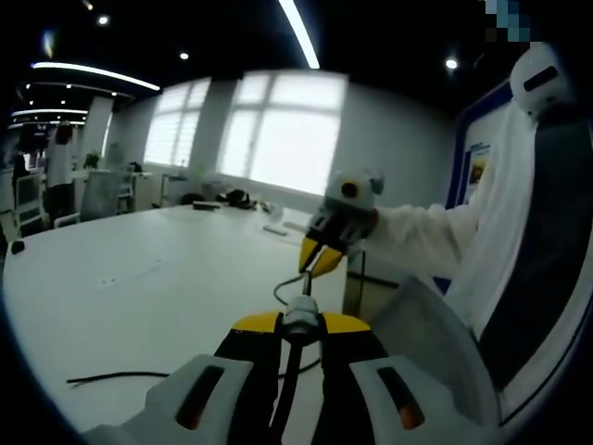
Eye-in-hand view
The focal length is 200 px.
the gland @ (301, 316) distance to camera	0.10 m
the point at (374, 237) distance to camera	0.35 m
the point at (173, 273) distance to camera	0.50 m
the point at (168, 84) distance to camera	2.61 m
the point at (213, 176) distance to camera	2.76 m
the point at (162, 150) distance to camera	2.92 m
